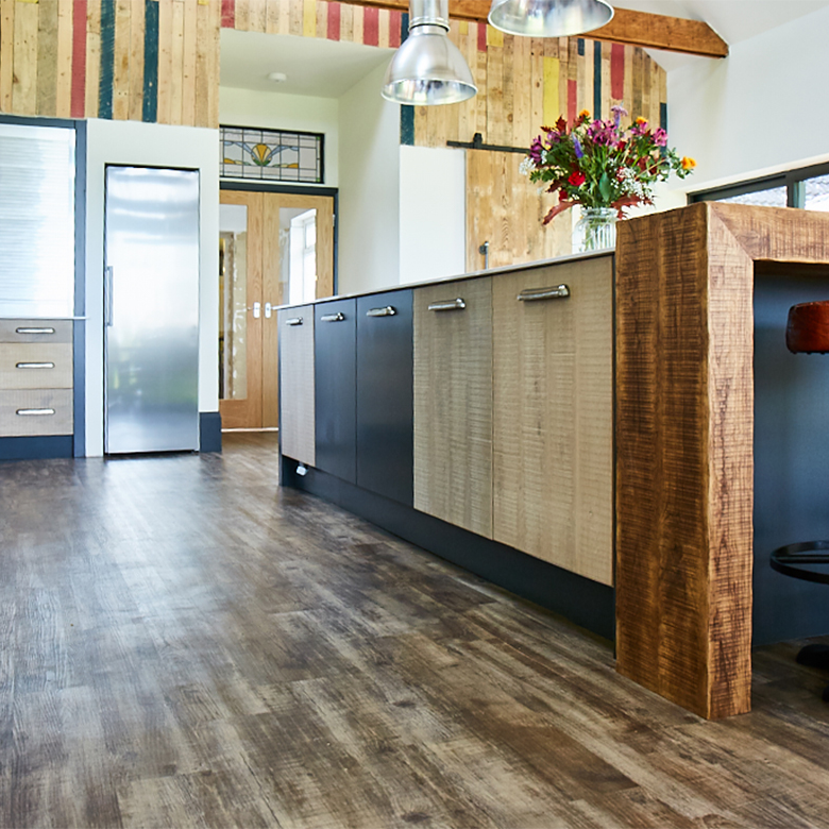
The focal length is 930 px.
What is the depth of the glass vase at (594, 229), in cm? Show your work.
Opposite edges: (579, 205), (579, 252)
True span ≈ 13.4 cm
Span in pixels = 252 - 205 = 47 px
Distance from the camera = focal length × true span / span in pixels = 930 × 13.4 / 47 = 265.1 cm
